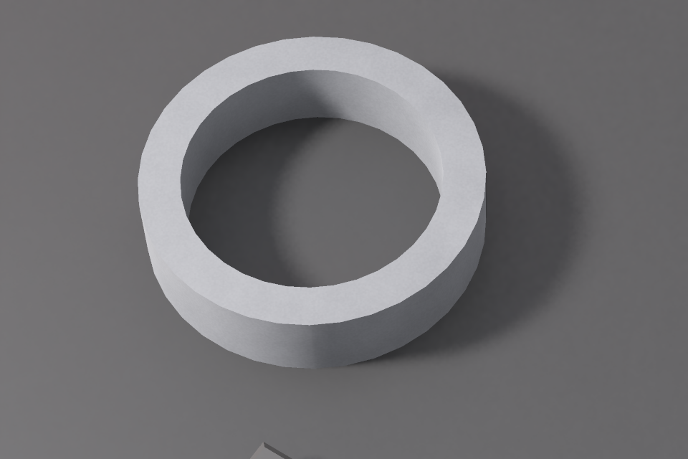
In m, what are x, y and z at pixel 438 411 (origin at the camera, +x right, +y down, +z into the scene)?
(0.027, 0.051, 0.733)

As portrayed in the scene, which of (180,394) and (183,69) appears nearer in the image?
(180,394)

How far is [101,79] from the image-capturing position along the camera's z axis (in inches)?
31.59

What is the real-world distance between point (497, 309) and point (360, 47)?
9.0 centimetres

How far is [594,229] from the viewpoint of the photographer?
76.4cm

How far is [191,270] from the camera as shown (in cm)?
73.4

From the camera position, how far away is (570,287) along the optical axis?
2.472ft

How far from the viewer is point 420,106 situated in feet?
2.50

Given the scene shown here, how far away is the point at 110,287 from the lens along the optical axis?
0.76 meters

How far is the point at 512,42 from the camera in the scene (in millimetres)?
803

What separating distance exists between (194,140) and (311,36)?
0.217ft

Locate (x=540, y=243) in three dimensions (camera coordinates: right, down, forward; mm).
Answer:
(57, 4, 762)

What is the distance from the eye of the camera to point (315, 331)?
0.73 metres

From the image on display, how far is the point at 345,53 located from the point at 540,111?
63mm

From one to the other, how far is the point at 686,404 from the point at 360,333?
0.09 metres

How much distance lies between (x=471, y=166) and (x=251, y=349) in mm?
82

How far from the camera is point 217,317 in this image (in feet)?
2.41

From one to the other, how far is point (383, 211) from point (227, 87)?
5.9 centimetres

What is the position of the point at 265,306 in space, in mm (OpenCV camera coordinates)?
(-22, 22, 726)

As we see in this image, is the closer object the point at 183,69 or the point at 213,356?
the point at 213,356
